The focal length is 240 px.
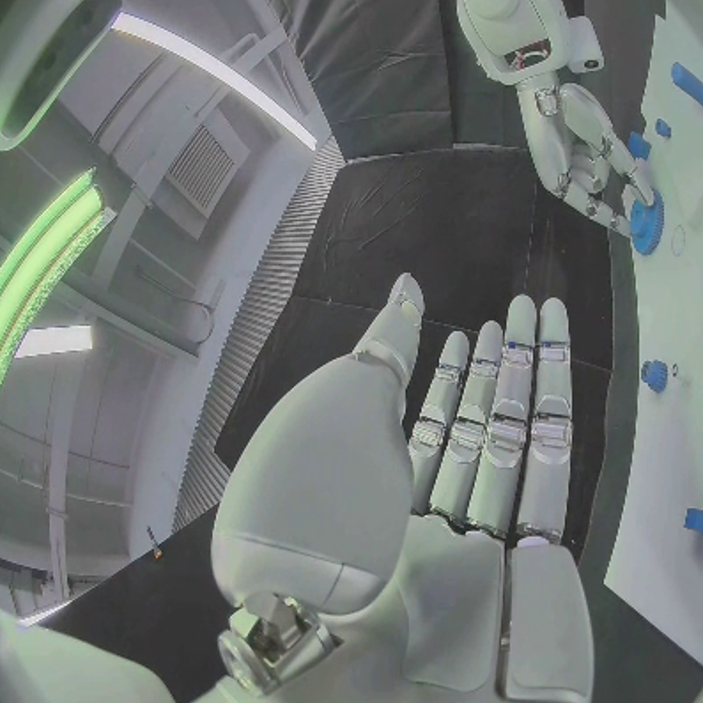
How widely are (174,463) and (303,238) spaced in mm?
1519

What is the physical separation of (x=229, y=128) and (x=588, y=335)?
273.4 centimetres

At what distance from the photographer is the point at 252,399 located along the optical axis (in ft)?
3.524

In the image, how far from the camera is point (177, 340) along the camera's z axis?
64.62 inches

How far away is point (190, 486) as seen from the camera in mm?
1269

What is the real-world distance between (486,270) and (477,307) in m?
0.123

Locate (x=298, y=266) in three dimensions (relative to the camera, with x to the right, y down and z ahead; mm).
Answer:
(-309, -394, 1353)

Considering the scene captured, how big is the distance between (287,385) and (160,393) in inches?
55.52

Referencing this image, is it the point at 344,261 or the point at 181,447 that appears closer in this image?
the point at 344,261

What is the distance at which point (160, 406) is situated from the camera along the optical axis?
1575 millimetres

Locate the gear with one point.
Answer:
(647, 224)

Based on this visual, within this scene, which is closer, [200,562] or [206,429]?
[200,562]

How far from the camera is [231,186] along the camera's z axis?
192.5 centimetres

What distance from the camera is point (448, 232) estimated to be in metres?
0.851

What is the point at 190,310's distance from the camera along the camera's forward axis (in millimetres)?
1729

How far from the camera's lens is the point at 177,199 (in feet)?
5.170

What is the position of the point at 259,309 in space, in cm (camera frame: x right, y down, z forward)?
(-56.9, -21.4, 143.1)
